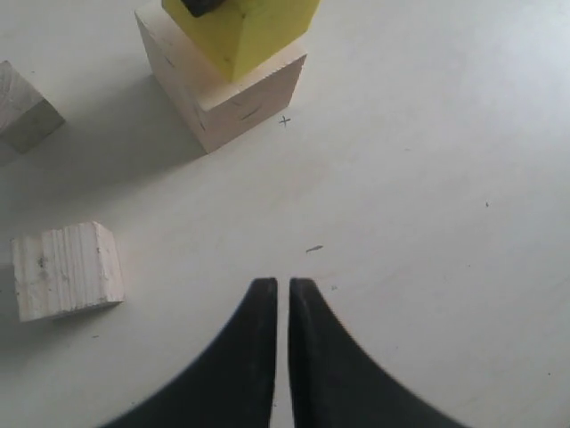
Which object lies further away from the lens, the spot at (275, 119) or the spot at (118, 347)? Answer in a sentence.
Measured from the camera, the farther of the spot at (275, 119) and the spot at (118, 347) is the spot at (275, 119).
If I'm looking through this camera, how far away is the spot at (286, 282) (centimeters)? Answer in a sentence.
The spot at (286, 282) appears at a camera distance of 32.7 cm.
Quick one: the spot at (283, 53) or the spot at (220, 281), which is farther out from the camera? Answer in a sentence.
In this photo, of the spot at (220, 281) and the spot at (283, 53), the more distant one is the spot at (220, 281).
So how far away from us is the spot at (152, 299) in this picture (centimeters)? Answer in a sentence.
From where the picture was taken, the spot at (152, 299) is about 31.0 cm away.
Please report the distance between the lens and the spot at (37, 152). Answer in centimeters. Answer in a sentence.
The scene depth at the spot at (37, 152) is 32.2 cm.
